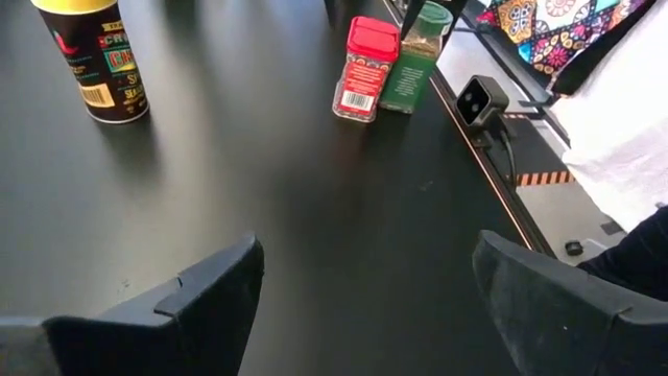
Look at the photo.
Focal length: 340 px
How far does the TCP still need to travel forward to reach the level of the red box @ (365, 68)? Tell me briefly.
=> Estimated 234 mm.
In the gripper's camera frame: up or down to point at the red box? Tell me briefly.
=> Camera frame says up.
